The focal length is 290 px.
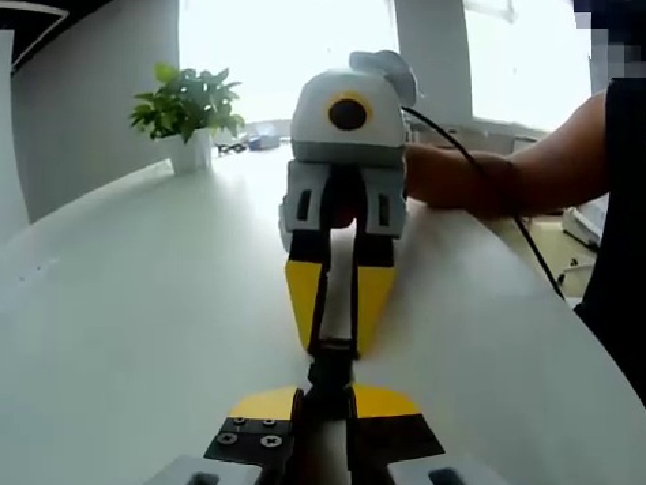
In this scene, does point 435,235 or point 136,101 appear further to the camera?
point 136,101

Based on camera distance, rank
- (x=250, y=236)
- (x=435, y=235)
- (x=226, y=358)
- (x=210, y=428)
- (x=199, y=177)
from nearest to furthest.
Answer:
(x=210, y=428)
(x=226, y=358)
(x=435, y=235)
(x=250, y=236)
(x=199, y=177)

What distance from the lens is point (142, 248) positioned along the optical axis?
30.3 centimetres

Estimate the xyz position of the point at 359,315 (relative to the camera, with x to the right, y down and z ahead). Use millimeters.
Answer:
(20, 40, 154)

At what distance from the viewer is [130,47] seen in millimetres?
1631

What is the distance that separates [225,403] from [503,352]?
156mm

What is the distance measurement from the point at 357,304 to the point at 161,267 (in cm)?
20.6

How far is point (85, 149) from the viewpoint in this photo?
1.913 metres

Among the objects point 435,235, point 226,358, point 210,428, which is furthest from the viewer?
point 435,235

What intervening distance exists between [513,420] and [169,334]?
20.9 cm

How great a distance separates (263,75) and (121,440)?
7.882ft

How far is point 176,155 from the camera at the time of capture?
0.752m

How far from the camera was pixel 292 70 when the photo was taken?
197.6 cm

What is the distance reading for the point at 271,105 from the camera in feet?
6.886

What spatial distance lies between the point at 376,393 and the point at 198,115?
828 millimetres

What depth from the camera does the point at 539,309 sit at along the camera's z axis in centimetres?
16.2

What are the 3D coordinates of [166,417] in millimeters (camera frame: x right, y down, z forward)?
(-79, 88, 110)

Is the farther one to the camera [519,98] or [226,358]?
[519,98]

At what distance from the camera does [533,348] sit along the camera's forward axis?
133 mm

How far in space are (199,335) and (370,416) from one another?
130mm

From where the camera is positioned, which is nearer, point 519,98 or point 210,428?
point 210,428

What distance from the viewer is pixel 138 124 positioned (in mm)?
728

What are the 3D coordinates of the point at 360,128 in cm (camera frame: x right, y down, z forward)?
(2.3, -7.0, 16.7)
